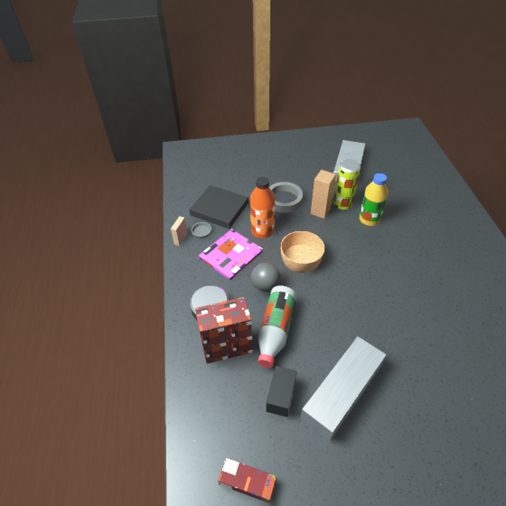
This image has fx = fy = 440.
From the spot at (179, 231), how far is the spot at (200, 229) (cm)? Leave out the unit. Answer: 7.3
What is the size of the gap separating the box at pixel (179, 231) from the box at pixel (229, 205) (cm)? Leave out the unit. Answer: 6.0
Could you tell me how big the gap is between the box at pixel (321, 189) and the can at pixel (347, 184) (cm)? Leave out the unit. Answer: 1.4
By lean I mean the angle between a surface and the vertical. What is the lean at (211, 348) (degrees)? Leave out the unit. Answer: 0
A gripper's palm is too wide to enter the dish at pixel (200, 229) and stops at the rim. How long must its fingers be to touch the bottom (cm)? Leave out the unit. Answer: 0.9
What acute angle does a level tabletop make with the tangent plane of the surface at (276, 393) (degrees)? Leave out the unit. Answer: 0
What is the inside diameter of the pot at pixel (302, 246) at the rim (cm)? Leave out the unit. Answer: 10.0
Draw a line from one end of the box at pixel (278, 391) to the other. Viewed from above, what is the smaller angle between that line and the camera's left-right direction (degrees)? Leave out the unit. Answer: 75
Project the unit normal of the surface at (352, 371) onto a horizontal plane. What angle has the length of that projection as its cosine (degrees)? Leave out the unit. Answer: 90
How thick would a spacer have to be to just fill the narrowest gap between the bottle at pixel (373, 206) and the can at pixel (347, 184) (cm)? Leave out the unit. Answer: 3.1
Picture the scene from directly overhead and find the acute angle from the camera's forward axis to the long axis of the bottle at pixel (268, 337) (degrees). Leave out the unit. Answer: 16
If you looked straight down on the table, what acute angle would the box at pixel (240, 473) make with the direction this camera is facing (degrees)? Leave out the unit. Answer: 70
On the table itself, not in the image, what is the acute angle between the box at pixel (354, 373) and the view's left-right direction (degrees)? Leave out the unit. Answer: 50
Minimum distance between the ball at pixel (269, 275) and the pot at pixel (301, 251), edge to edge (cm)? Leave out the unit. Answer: 3.5
